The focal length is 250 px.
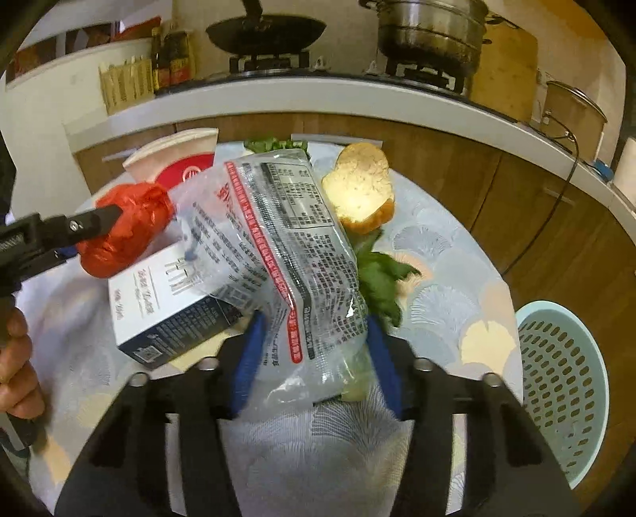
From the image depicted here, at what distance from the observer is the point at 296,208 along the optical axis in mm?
121

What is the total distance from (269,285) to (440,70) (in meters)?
0.659

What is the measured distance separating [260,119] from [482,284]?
372mm

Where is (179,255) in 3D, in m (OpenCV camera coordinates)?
(-0.085, -0.002, 0.134)

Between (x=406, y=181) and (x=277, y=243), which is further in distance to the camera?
(x=406, y=181)

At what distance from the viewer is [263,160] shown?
124 mm

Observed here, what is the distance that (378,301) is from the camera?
136 millimetres

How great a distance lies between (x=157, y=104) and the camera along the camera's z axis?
0.301m

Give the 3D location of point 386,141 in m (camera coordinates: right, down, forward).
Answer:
(0.109, -0.185, 0.343)

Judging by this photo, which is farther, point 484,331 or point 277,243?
point 484,331

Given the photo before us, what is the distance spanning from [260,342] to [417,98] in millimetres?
362

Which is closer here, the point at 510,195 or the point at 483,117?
the point at 483,117

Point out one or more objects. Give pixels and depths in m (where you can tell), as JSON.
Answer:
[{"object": "clear printed plastic wrapper", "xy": [278, 223]}, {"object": "bread slice", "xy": [357, 187], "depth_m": 0.211}, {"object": "red bag", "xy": [127, 230], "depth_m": 0.122}, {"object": "pale blue perforated basket", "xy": [564, 389]}, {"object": "white box", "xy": [170, 302], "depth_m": 0.111}, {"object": "fan-patterned cloth", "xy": [449, 302], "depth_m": 0.159}]

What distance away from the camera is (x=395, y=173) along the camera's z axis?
0.284 metres

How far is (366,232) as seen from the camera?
0.187 metres

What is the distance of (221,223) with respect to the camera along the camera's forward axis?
0.370 feet

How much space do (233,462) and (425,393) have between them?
0.104 meters

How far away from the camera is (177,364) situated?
4.90 inches
